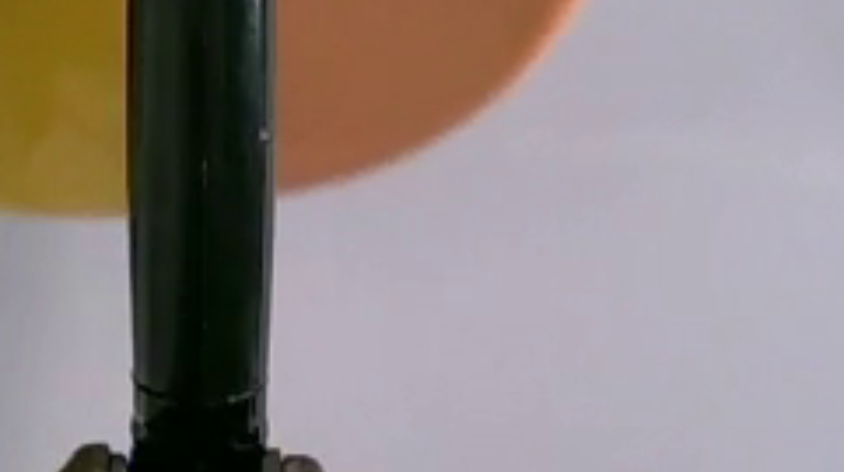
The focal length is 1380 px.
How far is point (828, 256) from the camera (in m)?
0.716
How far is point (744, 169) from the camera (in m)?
0.726
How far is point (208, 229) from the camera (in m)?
0.133
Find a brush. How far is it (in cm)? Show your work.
Pixel: (201, 166)
Opposite edges: (131, 247), (271, 248)
Size in pixels = √((271 − 131)² + (248 − 247)²) = 140 px
True size ≈ 1.4 cm
Distance from the camera = focal length × true size / size in pixels = 1380 × 1.4 / 140 = 13.8 cm
